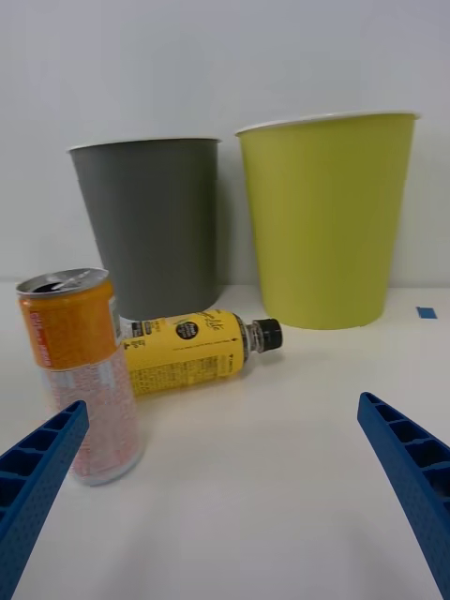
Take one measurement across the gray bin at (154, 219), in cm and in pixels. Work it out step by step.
True span ≈ 16.5 cm
Opposite edges: (95, 234), (215, 222)
Span in pixels = √((215 - 95)² + (234 - 222)²) = 121 px
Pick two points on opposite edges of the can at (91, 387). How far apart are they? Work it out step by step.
True span ≈ 13.8 cm
Opposite edges: (59, 272), (116, 477)
Span in pixels = √((116 - 59)² + (477 - 272)²) = 213 px
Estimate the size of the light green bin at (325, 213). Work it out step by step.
True span ≈ 23.5 cm
Opposite edges: (325, 116), (352, 326)
Span in pixels = √((352 - 325)² + (326 - 116)²) = 212 px
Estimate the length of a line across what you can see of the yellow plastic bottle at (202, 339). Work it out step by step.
True span ≈ 6.4 cm
Opposite edges: (197, 313), (210, 381)
Span in pixels = √((210 - 197)² + (381 - 313)²) = 69 px
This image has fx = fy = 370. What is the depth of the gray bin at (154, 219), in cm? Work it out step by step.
Distance = focal length · true span / span in pixels = 370 · 16.5 / 121 = 50.5 cm
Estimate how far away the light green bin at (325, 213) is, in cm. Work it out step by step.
Distance = focal length · true span / span in pixels = 370 · 23.5 / 212 = 41.0 cm
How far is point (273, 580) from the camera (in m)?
0.177
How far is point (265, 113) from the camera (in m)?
0.530
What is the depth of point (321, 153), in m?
0.367
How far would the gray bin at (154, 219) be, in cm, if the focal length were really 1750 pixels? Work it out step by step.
Distance = focal length · true span / span in pixels = 1750 · 16.5 / 121 = 238.6 cm
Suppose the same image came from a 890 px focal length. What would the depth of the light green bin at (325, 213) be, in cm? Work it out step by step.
Distance = focal length · true span / span in pixels = 890 · 23.5 / 212 = 98.7 cm
